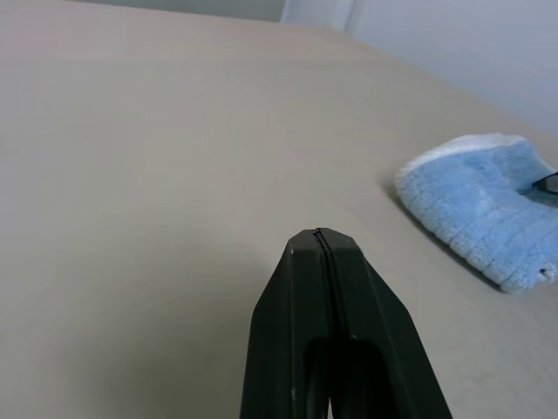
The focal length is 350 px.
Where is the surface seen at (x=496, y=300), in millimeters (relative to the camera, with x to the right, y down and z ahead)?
(118, 49, 185)

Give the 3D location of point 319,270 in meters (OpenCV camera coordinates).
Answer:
(0.008, 0.012, 0.070)

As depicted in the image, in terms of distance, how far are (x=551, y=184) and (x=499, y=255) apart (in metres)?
0.093

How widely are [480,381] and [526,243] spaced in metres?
0.093

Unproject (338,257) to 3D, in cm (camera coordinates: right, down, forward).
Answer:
(1.3, 1.0, 7.3)

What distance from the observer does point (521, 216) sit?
213 millimetres

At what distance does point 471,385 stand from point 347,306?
0.396 ft

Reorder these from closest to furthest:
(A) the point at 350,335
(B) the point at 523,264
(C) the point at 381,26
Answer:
(A) the point at 350,335
(B) the point at 523,264
(C) the point at 381,26

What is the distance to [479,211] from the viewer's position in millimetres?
212

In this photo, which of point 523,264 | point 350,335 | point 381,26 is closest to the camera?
point 350,335

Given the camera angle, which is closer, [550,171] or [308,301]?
[308,301]

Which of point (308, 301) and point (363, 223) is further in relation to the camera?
point (363, 223)

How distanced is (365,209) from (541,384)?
0.120 metres

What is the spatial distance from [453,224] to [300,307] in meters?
0.176

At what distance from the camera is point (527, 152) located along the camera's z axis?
25.5 cm

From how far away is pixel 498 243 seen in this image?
19.6 centimetres

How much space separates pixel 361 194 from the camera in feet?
0.745

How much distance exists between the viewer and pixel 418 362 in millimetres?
59

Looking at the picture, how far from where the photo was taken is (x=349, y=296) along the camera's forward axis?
0.064m

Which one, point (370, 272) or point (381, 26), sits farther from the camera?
point (381, 26)

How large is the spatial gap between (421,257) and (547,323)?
0.239ft

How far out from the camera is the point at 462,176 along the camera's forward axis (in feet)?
0.739

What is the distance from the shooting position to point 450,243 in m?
0.205
